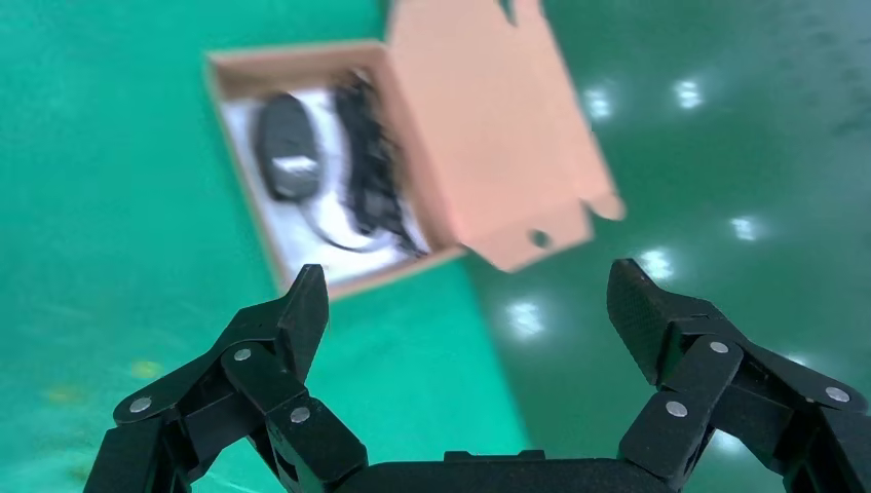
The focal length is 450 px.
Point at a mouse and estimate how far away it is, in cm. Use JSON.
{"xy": [286, 144], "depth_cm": 44.8}
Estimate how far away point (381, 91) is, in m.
0.499
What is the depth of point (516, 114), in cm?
52.4
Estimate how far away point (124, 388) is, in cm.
35.5
